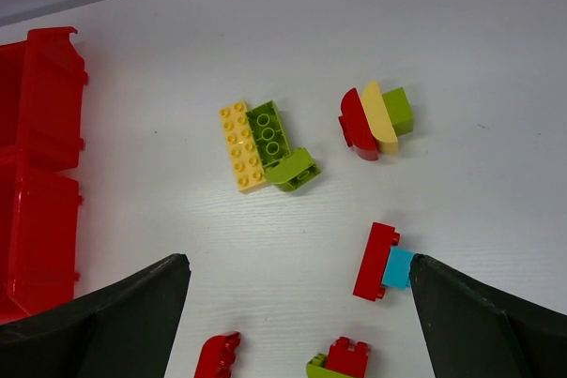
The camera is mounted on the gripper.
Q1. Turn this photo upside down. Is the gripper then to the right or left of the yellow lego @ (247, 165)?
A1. Left.

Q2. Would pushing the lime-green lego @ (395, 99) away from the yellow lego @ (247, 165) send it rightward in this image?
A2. Yes.

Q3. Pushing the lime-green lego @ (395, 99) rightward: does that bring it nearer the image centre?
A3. No.

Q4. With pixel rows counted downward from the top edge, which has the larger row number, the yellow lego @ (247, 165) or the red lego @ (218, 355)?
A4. The red lego.

